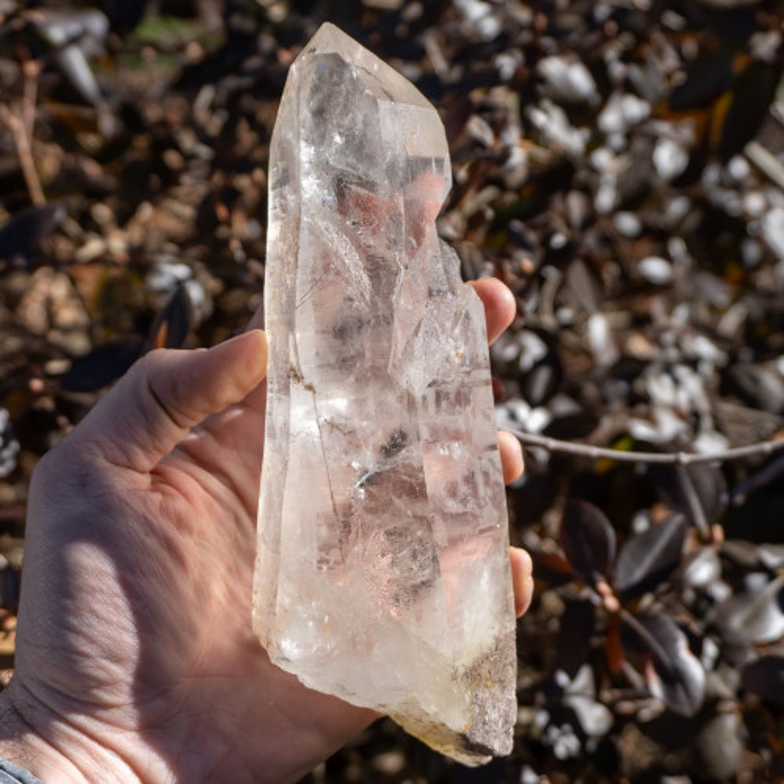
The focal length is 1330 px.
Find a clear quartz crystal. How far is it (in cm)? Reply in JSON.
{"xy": [380, 419], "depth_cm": 36.3}
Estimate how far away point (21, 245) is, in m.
0.437
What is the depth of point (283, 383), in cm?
36.6
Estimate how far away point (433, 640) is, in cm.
36.0
